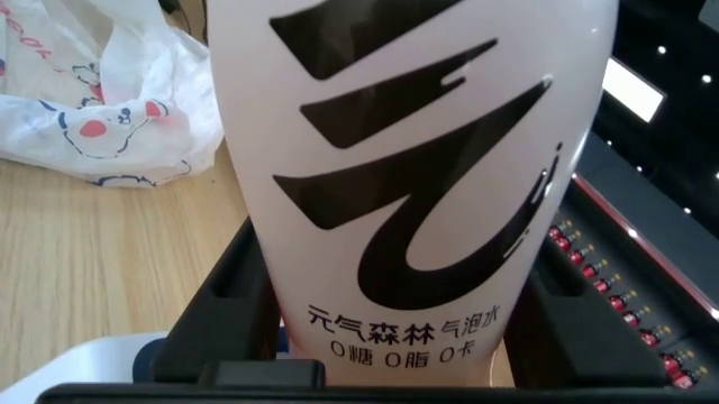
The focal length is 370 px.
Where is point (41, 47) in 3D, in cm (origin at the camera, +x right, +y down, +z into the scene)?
(-22.1, -11.1, 25.3)

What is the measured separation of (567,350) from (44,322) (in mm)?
189

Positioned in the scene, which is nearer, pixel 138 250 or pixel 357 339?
pixel 357 339

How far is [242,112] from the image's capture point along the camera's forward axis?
5.7 centimetres

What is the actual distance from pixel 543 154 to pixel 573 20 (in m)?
0.019

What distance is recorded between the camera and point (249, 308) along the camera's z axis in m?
0.078

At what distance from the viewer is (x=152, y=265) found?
0.219 meters

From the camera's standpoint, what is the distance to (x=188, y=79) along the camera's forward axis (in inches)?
12.89

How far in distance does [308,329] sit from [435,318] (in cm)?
2.8

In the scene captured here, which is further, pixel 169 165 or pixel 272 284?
pixel 169 165

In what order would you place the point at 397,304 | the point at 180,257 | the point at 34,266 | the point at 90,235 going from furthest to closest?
the point at 180,257, the point at 90,235, the point at 34,266, the point at 397,304

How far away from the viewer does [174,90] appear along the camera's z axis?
1.042 feet

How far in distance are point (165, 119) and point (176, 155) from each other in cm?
2.8

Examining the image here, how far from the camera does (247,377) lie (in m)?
0.061

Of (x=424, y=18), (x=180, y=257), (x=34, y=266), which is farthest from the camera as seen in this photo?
(x=180, y=257)

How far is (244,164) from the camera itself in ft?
0.204

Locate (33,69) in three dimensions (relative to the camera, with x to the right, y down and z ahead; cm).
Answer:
(-21.1, -8.9, 23.5)

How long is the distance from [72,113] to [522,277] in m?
0.212

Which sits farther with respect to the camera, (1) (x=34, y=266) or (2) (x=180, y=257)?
(2) (x=180, y=257)

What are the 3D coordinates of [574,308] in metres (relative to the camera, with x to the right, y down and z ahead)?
(0.045, 0.021, 0.076)

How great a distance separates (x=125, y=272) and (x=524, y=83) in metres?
0.219

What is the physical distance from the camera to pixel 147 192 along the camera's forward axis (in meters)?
0.259

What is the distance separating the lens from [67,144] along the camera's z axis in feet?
0.589
